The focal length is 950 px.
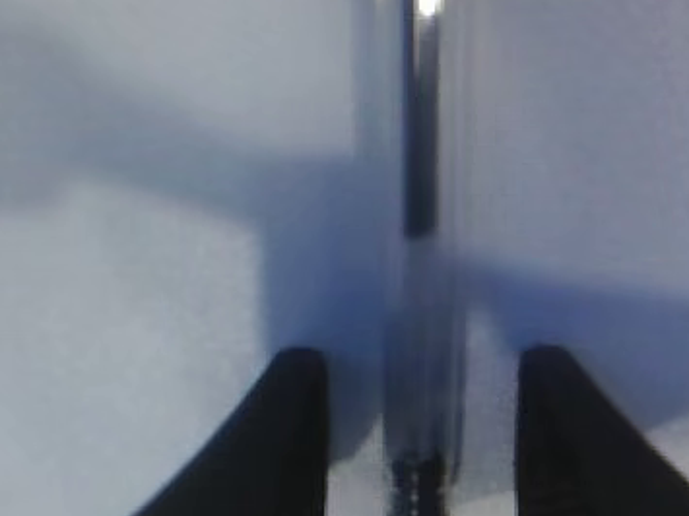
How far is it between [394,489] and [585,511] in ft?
0.149

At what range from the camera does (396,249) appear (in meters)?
0.116

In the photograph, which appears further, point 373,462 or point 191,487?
point 373,462

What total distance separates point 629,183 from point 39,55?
7.0 cm

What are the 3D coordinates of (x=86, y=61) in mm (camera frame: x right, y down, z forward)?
(-30, -23, 111)

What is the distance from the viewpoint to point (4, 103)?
114 mm

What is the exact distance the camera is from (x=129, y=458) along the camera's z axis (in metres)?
0.132

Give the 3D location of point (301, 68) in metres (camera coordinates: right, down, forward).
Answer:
(-0.005, -0.022, 0.109)

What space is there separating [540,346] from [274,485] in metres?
0.044

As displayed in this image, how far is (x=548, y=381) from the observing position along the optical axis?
0.349 feet

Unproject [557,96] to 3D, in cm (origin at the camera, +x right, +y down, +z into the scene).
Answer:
(2.5, -1.9, 10.7)

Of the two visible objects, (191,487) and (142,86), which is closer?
(191,487)

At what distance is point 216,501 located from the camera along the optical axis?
0.086 meters

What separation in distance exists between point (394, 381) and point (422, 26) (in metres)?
0.045

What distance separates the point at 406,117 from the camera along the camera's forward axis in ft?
0.359

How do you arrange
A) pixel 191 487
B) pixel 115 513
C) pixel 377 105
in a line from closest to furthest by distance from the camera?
pixel 191 487
pixel 377 105
pixel 115 513

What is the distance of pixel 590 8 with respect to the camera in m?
0.103

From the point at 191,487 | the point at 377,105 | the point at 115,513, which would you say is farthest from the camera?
the point at 115,513

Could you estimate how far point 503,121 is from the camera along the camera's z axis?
0.358 feet

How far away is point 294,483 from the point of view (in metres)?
0.097

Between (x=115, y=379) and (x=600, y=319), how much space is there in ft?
0.204

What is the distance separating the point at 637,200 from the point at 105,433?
0.075 metres

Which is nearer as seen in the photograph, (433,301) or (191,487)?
(191,487)
